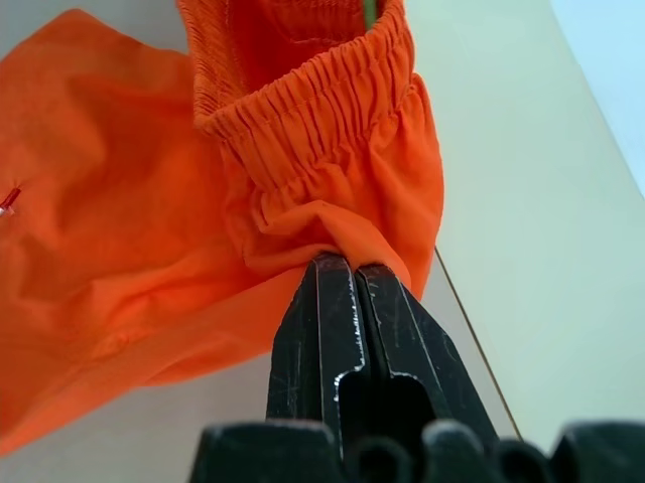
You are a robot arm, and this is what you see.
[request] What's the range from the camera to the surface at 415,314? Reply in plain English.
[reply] It's 7.0 centimeters away.
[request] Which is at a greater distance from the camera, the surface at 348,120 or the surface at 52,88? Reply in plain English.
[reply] The surface at 52,88 is deeper.
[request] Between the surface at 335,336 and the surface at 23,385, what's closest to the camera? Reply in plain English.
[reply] The surface at 335,336 is nearer the lens.
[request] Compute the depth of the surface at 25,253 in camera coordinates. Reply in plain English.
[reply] Estimated at 18.5 centimeters.
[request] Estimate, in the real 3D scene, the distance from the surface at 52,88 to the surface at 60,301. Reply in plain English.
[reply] 11.6 centimeters
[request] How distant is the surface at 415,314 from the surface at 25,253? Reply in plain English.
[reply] Best guess: 19.2 centimeters.
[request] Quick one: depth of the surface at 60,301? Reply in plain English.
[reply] I'd estimate 17.7 centimeters.
